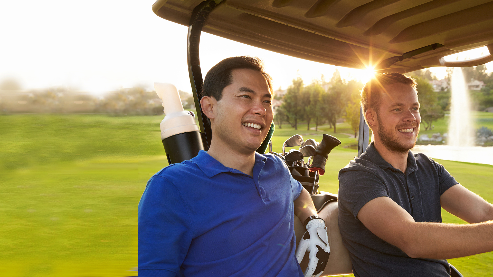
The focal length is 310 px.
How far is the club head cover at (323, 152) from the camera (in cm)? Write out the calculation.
Endpoints: (331, 135), (312, 171)
Physical size ≈ 25.3 cm
Size in the image = √((331 - 312)² + (171 - 135)²) = 41 px
Depth = focal length × physical size / size in the image = 310 × 25.3 / 41 = 191.3 cm
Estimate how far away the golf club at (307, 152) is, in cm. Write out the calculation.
Endpoints: (300, 148), (309, 164)
Physical size ≈ 11.1 cm
Size in the image = √((309 - 300)² + (164 - 148)²) = 18 px
Depth = focal length × physical size / size in the image = 310 × 11.1 / 18 = 191.2 cm
